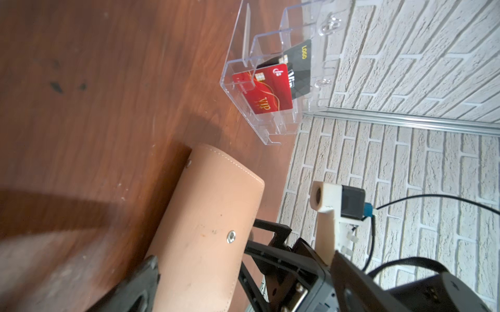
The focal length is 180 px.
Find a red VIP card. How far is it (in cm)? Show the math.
Pixel: (269, 98)
Edge pixels: (243, 93), (289, 86)
Size in pixels = sqrt((289 - 243)**2 + (93 - 86)**2) = 47 px
Actual size ~ 5.1 cm
Depth = focal length * actual size / size in pixels = 180 * 5.1 / 47 = 19.5 cm
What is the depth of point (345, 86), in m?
0.649
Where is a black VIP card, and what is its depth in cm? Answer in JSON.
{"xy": [295, 57], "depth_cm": 17.0}
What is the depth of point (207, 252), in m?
0.120
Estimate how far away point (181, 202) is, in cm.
11.6
